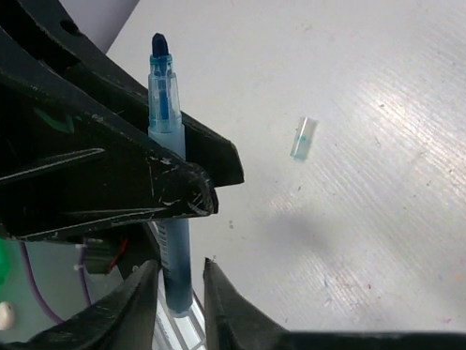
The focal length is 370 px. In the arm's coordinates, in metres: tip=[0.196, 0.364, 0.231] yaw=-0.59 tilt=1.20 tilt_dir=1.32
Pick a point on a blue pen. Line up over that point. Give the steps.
Blue pen: at (165, 127)
Going straight down, the gripper lands at: (180, 269)
Error right in the image ≈ 0.030 m (measured in the arm's xy plane; from this camera angle, the point appears left of the landing spot)
Error up in the image ≈ 0.037 m
Image right, in the arm's axes = (cos(yaw), sin(yaw)) = (cos(-0.59), sin(-0.59)) = (0.831, -0.556)
Image up, in the arm's axes = (-sin(yaw), cos(yaw)) = (0.556, 0.831)
Move = error right · image right + error up · image up = 0.030 · (0.831, -0.556) + 0.037 · (0.556, 0.831) = (0.046, 0.014) m
Goal = tip + move = (0.196, 0.364) + (0.046, 0.014) = (0.242, 0.378) m
Distance to move = √(0.046² + 0.014²) = 0.048 m
Lined up before moving (within 0.02 m)? 0.048 ≥ 0.02, so no
